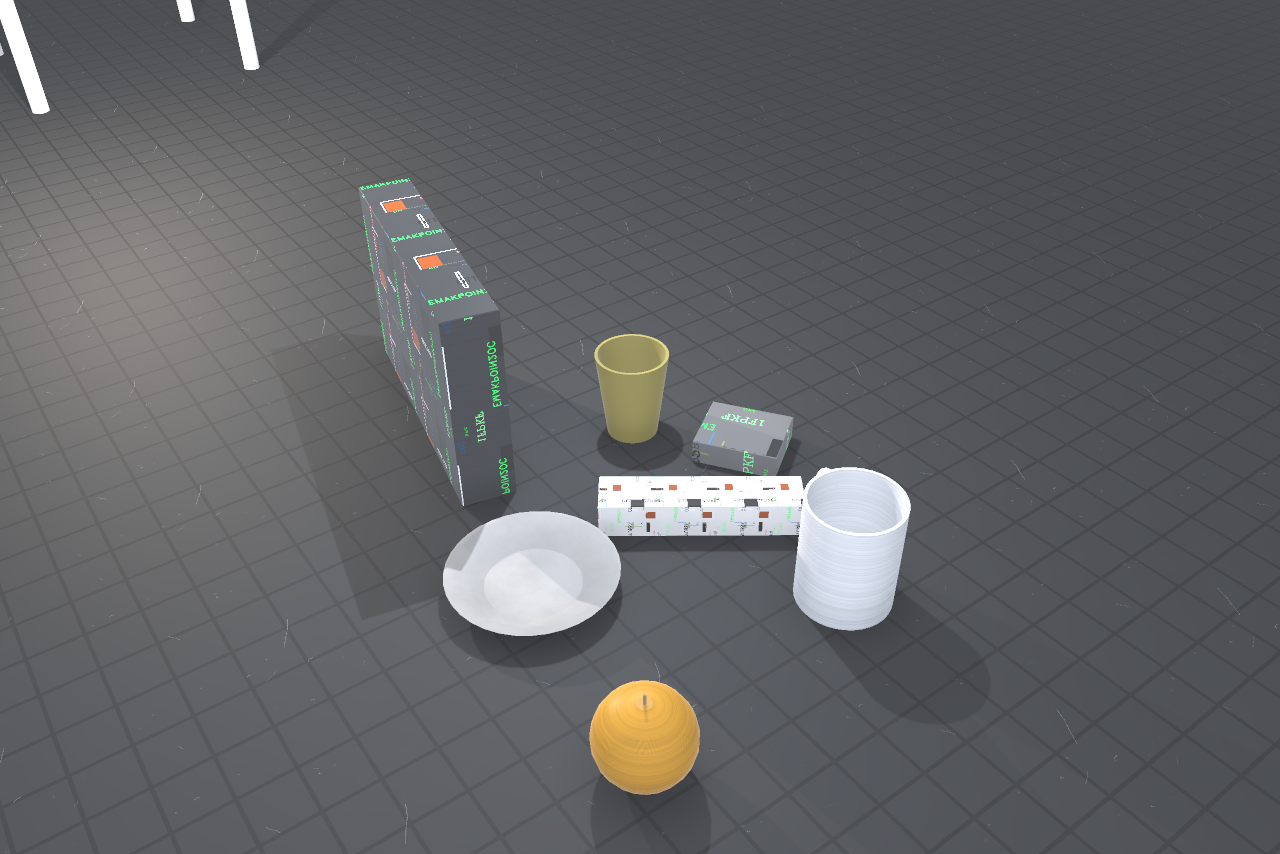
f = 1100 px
The distance from the camera to the spot at (377, 336) exceeds that to the plate at (531, 573) by 33.2cm.
Relative to the camera, the box at (742, 439) sits at a depth of 111.2cm.
Between the cup at (632, 390) and the spot at (715, 198), the one closer to the camera is the cup at (632, 390).
Of the spot at (881, 164) and the spot at (406, 349), the more remote from the camera is the spot at (881, 164).
